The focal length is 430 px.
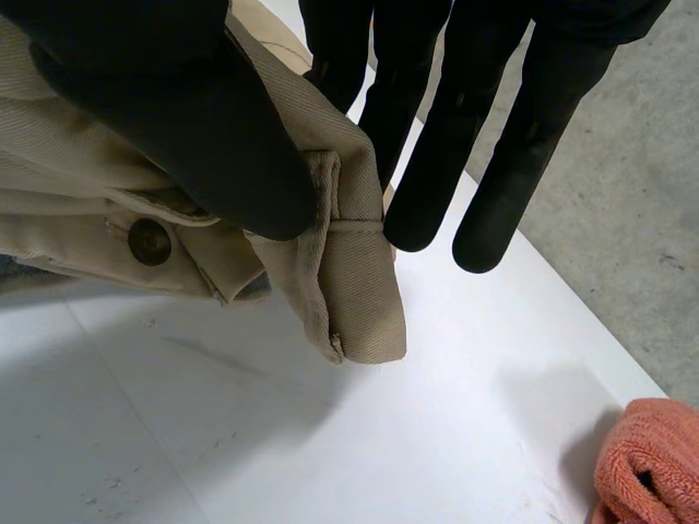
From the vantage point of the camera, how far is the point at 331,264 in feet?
0.367

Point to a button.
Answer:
(150, 241)

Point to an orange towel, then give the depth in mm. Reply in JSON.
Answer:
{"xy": [653, 459], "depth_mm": 222}

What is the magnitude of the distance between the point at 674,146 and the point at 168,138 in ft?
1.914

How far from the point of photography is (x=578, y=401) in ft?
1.145

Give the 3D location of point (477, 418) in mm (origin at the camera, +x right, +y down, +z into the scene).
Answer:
(77, 93, 249)

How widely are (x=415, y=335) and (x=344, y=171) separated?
175 millimetres

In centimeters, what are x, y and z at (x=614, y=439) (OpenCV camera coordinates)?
(15.5, 10.5, 24.6)

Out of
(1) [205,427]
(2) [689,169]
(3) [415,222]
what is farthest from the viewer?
(2) [689,169]

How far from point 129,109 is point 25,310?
11.4 centimetres

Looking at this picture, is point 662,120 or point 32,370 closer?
point 32,370

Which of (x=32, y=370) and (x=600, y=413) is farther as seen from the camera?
(x=600, y=413)

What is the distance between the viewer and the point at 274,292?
0.692ft

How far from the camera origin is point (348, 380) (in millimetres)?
206

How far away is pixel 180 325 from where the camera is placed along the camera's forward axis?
169 mm

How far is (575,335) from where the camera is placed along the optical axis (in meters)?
0.450

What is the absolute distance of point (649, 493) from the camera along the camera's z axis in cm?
22.6

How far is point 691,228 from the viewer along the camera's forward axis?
1.600ft

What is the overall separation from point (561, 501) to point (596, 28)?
258 millimetres
